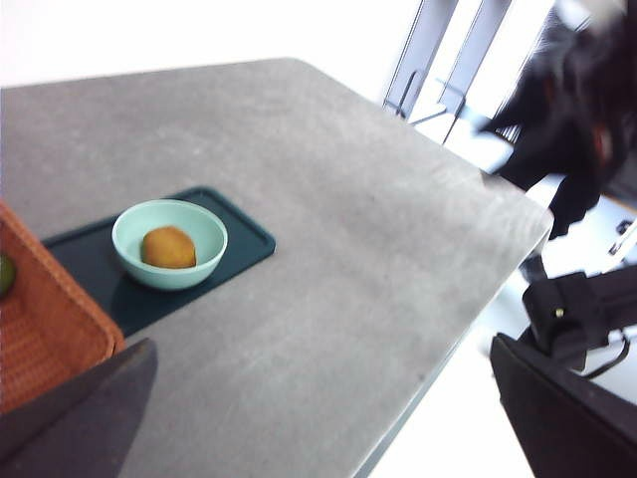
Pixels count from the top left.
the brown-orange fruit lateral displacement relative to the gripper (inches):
left: 7.0
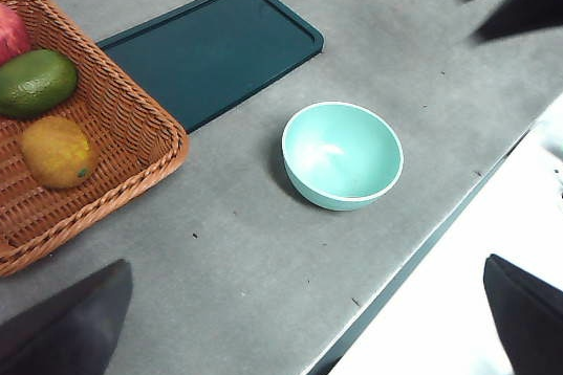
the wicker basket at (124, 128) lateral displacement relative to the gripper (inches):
left: 7.1
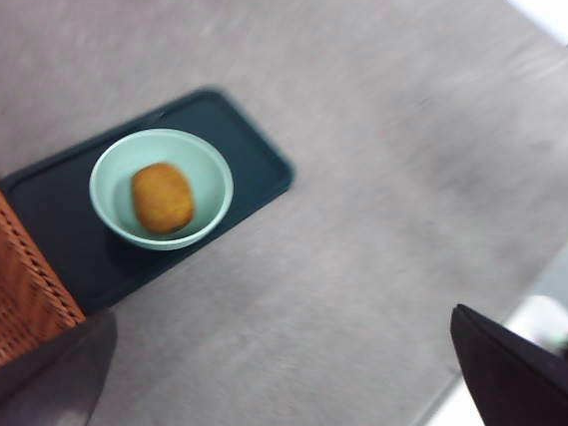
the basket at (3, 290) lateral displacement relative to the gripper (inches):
left: 9.4
